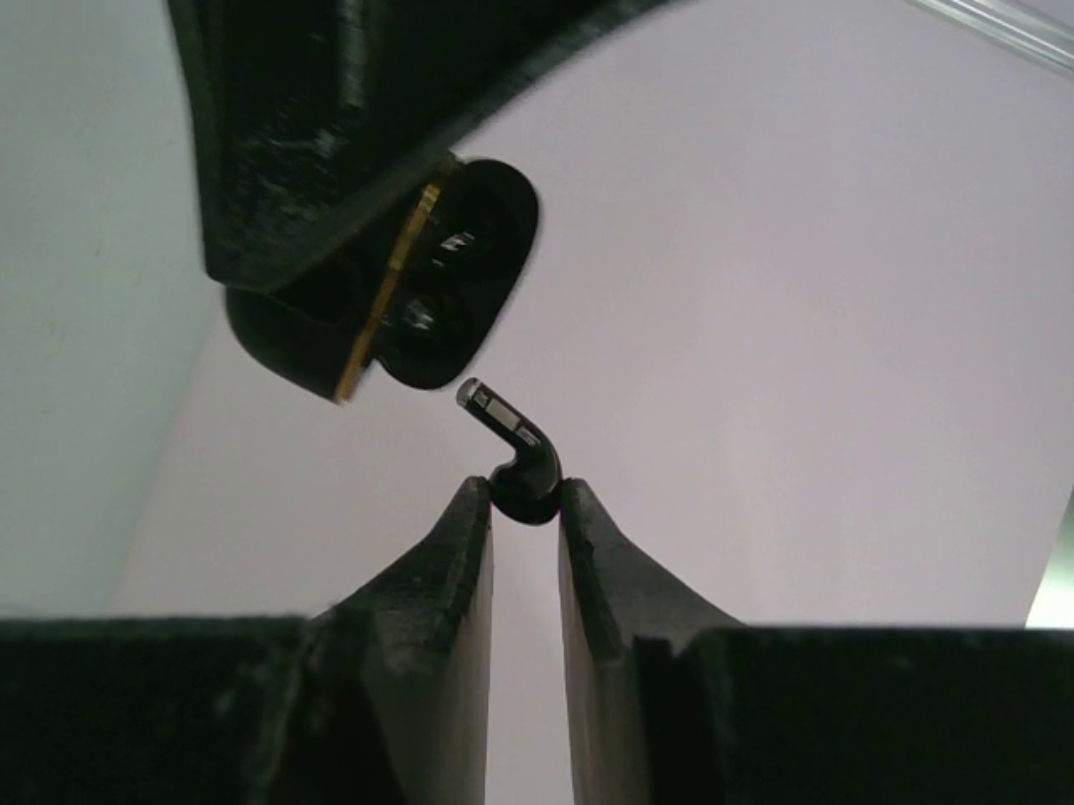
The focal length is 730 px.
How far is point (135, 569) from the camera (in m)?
0.689
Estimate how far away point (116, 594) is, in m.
0.687
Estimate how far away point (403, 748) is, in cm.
5.6
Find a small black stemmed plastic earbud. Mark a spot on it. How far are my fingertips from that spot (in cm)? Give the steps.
Where the fingertips would meet: at (524, 490), depth ≈ 14.9 cm
Small black stemmed plastic earbud: at (524, 482), depth ≈ 13.9 cm
Ahead = object depth - fingertip depth = 13.9 - 14.9 = -1.0 cm
Right of the fingertips ≈ 0.0 cm
Down from the fingertips ≈ -0.3 cm
Total distance = sqrt(ahead^2 + right^2 + down^2) = sqrt((-1.0)^2 + 0.0^2 + (-0.3)^2) = 1.0 cm
